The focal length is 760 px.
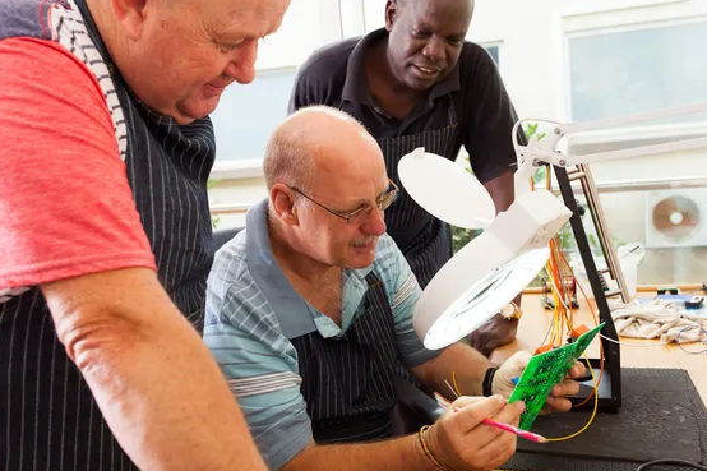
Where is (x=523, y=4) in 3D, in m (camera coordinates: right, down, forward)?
(0.79, -1.07, 3.49)

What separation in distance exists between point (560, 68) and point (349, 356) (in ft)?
8.47

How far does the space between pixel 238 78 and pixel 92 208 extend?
1.04ft

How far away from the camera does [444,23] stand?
6.07ft

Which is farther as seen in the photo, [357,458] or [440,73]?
[440,73]

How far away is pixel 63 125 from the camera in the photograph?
64 centimetres

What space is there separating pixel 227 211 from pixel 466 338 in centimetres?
214

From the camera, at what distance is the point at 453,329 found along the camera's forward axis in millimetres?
1112

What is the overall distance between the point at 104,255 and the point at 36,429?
342 mm

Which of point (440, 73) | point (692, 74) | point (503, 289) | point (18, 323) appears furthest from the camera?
point (692, 74)

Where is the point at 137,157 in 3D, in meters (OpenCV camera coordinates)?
(-0.26, -0.09, 0.89)

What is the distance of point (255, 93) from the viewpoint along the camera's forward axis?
3.96 m

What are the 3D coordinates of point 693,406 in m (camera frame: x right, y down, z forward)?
(0.64, 0.32, 1.42)

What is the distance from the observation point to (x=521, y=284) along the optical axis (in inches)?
44.4

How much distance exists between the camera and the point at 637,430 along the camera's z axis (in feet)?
4.36

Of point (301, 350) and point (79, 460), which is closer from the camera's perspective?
point (79, 460)

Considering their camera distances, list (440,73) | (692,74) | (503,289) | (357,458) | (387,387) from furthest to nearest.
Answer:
(692,74) > (440,73) > (387,387) > (357,458) > (503,289)

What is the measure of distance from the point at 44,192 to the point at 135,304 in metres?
0.12

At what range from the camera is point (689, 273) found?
11.5 feet

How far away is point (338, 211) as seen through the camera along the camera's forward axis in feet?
4.75

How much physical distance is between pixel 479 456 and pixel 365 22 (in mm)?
2609

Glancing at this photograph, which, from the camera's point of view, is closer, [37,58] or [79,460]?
[37,58]

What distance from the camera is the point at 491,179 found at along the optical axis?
2.14 m
